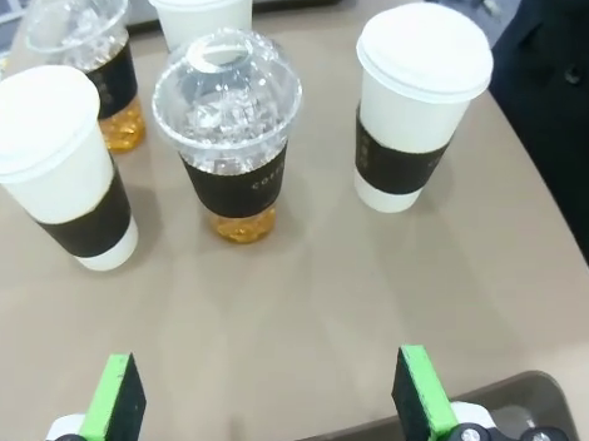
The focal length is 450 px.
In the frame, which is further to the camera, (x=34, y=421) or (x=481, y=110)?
(x=481, y=110)

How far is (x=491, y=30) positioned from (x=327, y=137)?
207.1cm

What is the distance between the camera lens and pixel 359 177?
38.2 centimetres

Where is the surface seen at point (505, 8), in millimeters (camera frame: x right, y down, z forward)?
(1173, -1200, 2167)

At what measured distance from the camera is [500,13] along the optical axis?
6.992 feet

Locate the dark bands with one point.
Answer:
(75, 233)

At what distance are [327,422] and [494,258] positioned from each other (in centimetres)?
20.1

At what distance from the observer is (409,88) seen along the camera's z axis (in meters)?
0.258

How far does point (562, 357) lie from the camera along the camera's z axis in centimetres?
32.4

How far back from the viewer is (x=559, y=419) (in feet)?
0.911

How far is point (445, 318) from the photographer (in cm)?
34.4

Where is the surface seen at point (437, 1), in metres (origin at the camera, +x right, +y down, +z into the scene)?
(0.754, -1.171, 2.149)

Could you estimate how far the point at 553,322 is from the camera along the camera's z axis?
340 millimetres

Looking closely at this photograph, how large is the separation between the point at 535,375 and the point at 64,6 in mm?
451

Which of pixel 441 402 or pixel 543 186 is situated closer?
pixel 441 402

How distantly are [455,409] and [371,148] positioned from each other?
24.8 centimetres

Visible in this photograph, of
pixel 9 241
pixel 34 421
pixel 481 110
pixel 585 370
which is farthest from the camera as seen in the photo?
pixel 481 110

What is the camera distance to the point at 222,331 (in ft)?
1.109
